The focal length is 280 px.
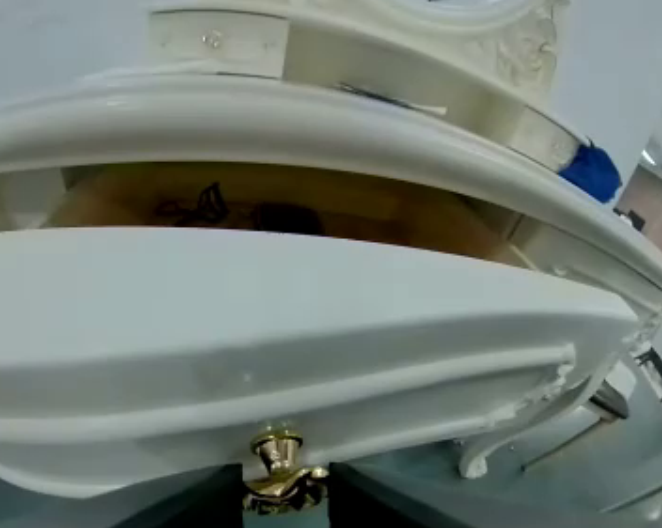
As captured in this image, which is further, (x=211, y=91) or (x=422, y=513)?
(x=211, y=91)

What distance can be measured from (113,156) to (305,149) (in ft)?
0.266

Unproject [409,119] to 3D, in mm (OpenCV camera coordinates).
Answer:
(38, -70, 136)

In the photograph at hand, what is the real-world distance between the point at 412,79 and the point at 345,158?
1.425 feet

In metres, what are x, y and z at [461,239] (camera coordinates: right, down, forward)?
(0.107, -0.022, 0.234)

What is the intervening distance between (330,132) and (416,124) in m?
0.046

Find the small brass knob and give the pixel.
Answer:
(279, 466)

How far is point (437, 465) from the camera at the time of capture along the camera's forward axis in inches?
27.86

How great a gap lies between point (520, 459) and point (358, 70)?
47.10 inches

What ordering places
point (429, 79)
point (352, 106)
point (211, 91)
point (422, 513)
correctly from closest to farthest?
point (422, 513) < point (211, 91) < point (352, 106) < point (429, 79)

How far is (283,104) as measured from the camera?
0.365 feet

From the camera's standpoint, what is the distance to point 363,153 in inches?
5.09

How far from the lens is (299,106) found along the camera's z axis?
0.114m

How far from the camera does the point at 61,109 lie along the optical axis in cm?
8.6

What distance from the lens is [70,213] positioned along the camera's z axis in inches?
5.18

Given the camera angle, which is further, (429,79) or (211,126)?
(429,79)

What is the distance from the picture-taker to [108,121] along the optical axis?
91 mm

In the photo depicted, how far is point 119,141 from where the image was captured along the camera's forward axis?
96 mm
